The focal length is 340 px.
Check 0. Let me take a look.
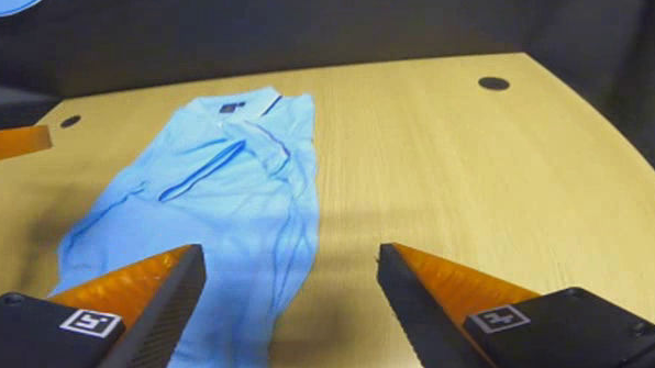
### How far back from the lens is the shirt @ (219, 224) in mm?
374

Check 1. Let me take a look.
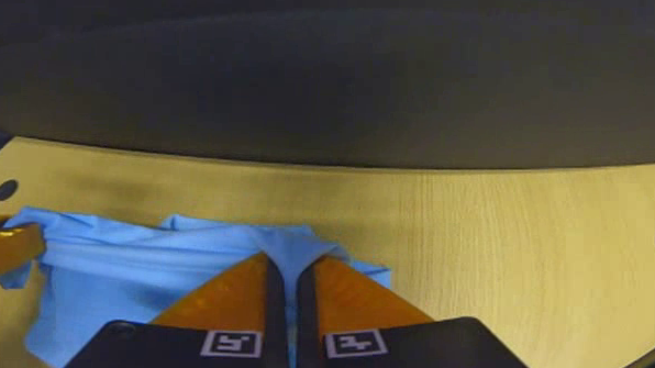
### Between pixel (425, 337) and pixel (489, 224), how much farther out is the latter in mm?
241

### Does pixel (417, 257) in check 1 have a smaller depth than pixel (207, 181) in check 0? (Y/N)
Y

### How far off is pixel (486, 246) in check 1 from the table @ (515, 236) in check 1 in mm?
39

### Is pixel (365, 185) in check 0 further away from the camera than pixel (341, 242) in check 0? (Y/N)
Y

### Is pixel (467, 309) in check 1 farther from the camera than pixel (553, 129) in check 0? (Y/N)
N

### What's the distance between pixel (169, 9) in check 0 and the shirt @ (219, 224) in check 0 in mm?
458

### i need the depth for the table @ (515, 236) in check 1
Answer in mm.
304

